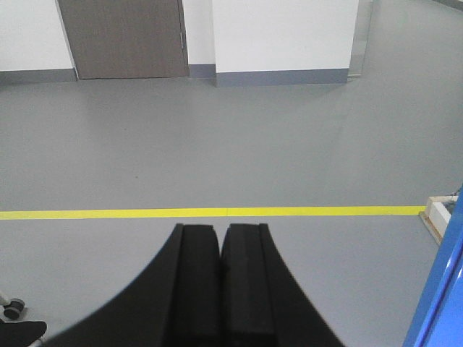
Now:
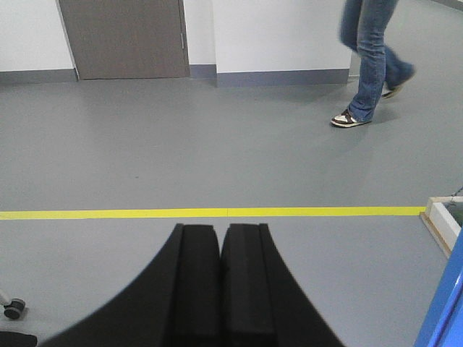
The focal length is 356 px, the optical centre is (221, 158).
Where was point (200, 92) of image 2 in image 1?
[200, 91]
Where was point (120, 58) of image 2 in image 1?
[119, 58]
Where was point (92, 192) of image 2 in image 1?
[92, 192]
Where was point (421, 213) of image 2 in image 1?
[421, 213]
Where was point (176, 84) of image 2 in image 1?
[175, 84]
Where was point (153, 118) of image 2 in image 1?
[153, 118]
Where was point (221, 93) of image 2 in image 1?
[221, 93]
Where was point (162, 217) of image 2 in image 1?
[161, 216]
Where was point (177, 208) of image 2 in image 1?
[177, 208]
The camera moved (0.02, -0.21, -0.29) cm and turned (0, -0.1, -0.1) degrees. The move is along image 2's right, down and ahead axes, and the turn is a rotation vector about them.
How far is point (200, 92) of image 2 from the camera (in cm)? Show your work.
In image 1: (200, 91)
Lens distortion: small
Corrected for the turn = (200, 91) rotated by (0, 0.1, 0.1) degrees = (201, 91)
Disparity in x = 201 - 200 = 1 px, too small to triangulate
Estimated depth ≈ 258.6 cm
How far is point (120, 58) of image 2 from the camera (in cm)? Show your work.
In image 1: (119, 58)
Lens distortion: small
Corrected for the turn = (119, 58) rotated by (0, 0.1, 0.1) degrees = (120, 58)
Disparity in x = 120 - 120 = 0 px, too small to triangulate
Estimated depth ≈ 284.2 cm
